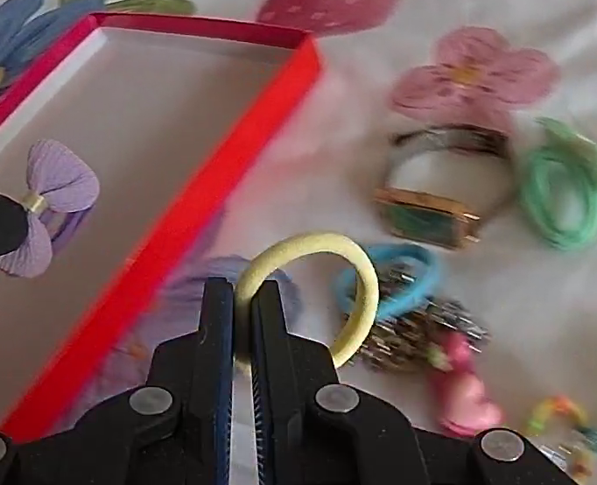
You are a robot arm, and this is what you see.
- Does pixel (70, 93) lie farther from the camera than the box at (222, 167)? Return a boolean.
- true
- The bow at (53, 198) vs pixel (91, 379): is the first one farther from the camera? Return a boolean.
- false
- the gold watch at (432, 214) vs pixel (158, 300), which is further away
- Pixel (158, 300) is further away.
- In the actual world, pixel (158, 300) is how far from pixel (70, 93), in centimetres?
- Just about 21.2cm.
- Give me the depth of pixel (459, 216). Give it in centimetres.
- The depth is 20.0cm.
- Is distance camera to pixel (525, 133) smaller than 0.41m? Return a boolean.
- true
